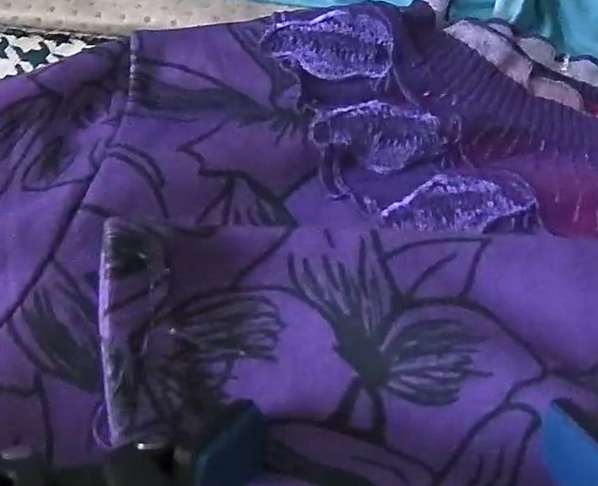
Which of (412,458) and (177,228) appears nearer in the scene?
(412,458)

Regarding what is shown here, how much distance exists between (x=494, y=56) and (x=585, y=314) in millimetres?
126

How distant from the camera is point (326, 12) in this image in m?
0.25

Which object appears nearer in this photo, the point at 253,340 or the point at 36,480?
the point at 36,480

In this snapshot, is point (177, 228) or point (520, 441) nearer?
point (520, 441)

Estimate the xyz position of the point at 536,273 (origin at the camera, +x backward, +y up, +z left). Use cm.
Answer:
(-19.2, -1.0, -7.7)

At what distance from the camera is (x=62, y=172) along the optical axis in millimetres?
207

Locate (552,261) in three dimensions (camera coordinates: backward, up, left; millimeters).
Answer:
(-193, -6, -83)

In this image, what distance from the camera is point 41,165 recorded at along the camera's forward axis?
8.21 inches

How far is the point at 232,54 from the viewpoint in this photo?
24.7cm

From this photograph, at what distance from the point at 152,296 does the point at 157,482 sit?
0.09 metres

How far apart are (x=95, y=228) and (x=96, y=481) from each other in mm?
116

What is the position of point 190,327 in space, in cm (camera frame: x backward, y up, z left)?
(-17.4, -2.4, 3.1)

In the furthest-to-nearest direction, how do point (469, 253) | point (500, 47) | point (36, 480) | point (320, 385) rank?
point (500, 47) → point (469, 253) → point (320, 385) → point (36, 480)

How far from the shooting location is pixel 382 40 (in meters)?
0.25

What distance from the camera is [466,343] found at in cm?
17.9

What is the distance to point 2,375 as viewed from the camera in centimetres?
15.8

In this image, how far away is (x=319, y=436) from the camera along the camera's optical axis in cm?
16.3

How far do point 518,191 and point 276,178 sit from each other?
9.1cm

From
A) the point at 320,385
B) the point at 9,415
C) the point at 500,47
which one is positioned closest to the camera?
the point at 9,415

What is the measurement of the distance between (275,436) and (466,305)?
2.82 inches

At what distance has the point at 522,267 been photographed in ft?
0.63
